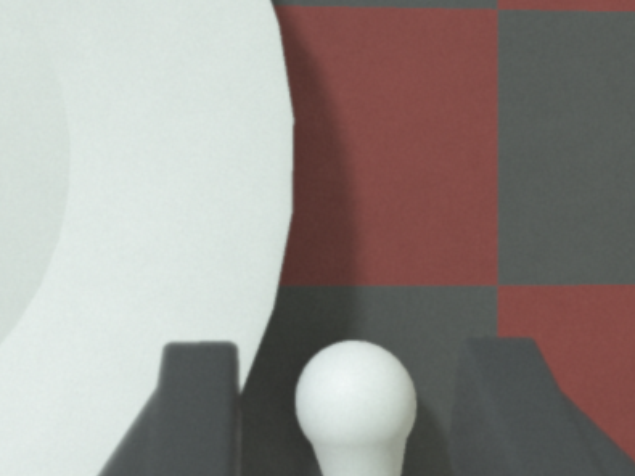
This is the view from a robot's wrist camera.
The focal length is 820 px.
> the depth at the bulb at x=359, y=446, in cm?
14.8 centimeters.
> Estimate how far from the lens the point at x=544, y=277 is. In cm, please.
17.3 centimeters.
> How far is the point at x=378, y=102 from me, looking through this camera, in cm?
16.7 centimeters.
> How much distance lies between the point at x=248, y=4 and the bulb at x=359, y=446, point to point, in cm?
8.1 centimeters.
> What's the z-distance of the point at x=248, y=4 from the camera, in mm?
142 millimeters.
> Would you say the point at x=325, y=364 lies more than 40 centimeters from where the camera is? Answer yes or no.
No.
